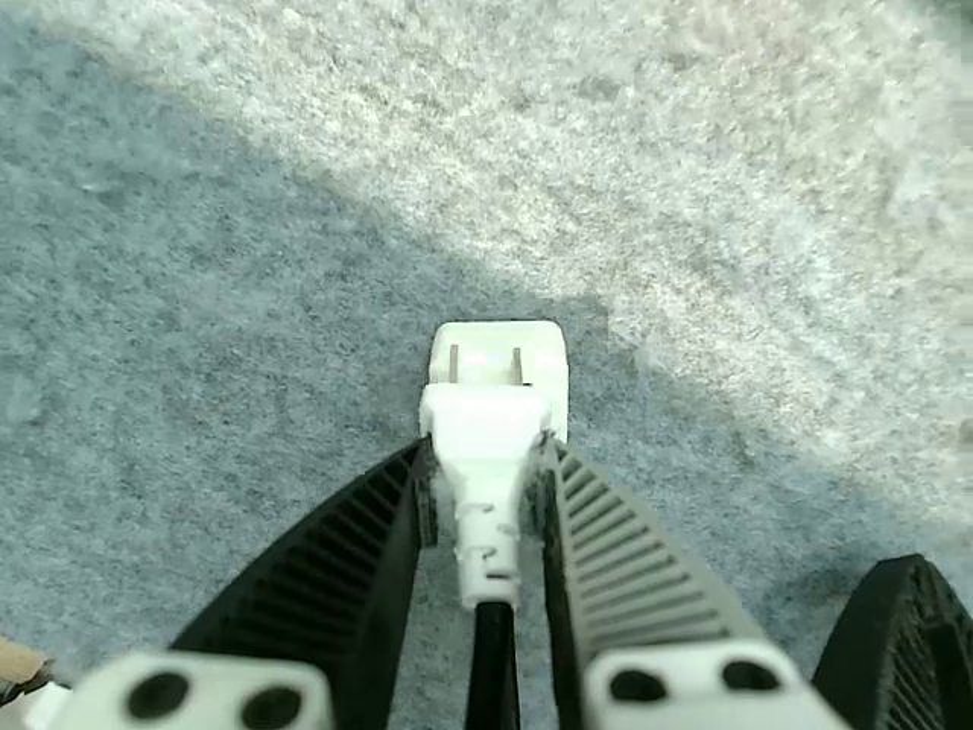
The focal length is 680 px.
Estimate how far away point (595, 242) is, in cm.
14.7
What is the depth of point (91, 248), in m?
0.155
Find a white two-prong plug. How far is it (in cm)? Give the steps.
Position in the image: (494, 394)
Edge pixels: (494, 323), (494, 601)
Size in pixels = 601 − 323 = 278 px
Real size ≈ 5.5 cm
Depth = focal length × real size / size in pixels = 680 × 5.5 / 278 = 13.5 cm
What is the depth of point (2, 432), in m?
0.180
